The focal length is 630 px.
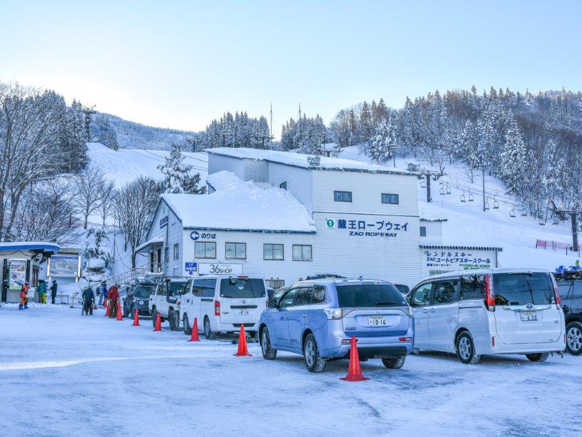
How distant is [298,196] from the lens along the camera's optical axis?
1846 inches

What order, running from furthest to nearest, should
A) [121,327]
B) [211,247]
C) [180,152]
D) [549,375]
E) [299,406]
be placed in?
[180,152] → [211,247] → [121,327] → [549,375] → [299,406]

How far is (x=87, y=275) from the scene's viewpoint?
210 ft

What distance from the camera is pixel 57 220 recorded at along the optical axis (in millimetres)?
59730

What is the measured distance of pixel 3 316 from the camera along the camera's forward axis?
1107 inches

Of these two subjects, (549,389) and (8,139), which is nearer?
(549,389)

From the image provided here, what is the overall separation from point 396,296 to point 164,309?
1599 centimetres

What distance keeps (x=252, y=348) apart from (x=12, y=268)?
25909 millimetres

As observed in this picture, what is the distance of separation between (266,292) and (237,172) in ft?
125

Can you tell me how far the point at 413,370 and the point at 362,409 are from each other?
13.4ft

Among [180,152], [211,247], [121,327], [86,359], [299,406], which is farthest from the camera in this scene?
[180,152]

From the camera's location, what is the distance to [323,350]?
1100 centimetres

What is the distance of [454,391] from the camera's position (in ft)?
30.3

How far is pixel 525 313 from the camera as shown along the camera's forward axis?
39.7 ft

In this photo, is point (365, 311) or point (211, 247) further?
point (211, 247)

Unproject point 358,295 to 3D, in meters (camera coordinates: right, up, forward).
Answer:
(1.20, -1.36, 11.25)

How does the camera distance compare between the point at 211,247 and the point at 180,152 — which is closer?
the point at 211,247

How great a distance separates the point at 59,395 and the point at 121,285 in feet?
133

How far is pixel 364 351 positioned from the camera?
1087cm

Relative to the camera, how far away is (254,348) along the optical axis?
651 inches

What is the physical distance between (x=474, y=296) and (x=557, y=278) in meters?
4.01

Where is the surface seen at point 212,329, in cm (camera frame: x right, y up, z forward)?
(-237, -334, 1892)

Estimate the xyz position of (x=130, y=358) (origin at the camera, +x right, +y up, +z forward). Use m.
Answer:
(-3.35, -2.92, 13.09)
